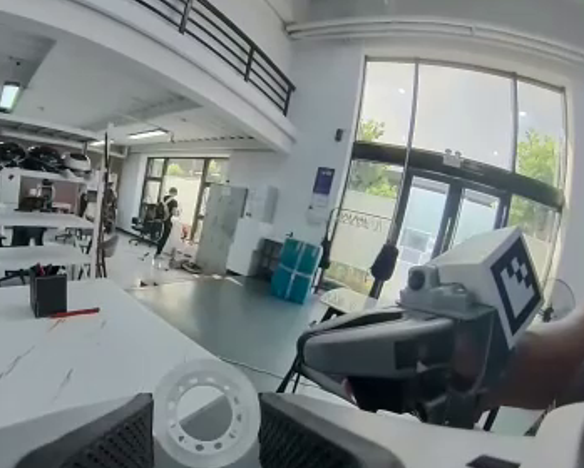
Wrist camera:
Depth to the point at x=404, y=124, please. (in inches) 173.9 inches
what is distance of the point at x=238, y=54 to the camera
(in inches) 133.2 inches
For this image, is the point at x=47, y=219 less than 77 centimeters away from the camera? no
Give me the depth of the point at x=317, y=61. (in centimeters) 471.5 centimeters
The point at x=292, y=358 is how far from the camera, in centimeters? 209.5 centimeters
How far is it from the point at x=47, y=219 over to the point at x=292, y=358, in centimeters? 257.0 centimeters
